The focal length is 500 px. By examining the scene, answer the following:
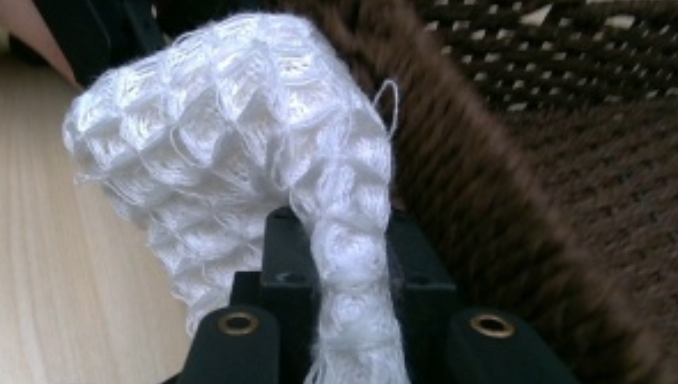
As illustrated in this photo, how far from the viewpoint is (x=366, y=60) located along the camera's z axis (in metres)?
0.09

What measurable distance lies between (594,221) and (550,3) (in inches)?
4.01

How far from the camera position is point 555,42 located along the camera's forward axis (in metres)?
0.25

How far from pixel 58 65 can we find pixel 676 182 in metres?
0.30

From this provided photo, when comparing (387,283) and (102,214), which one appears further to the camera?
(102,214)

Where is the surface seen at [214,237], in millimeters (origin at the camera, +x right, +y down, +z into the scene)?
(-30, 11, 119)

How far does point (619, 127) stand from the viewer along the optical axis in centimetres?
29.7

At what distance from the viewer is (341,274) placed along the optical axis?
3.13 inches

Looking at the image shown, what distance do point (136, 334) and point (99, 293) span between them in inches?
0.89

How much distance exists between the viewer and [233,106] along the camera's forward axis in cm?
9.2

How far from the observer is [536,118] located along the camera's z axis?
0.938 feet

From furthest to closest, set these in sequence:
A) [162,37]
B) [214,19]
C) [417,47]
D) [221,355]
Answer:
[214,19], [162,37], [417,47], [221,355]

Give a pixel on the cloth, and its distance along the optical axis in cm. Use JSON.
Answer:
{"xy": [237, 148], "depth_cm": 9.6}

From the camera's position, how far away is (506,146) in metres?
0.08

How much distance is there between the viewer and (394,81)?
10.5 centimetres

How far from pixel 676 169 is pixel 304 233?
26.9cm

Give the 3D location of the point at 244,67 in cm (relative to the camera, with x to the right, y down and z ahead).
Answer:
(-1.8, -2.3, 9.4)
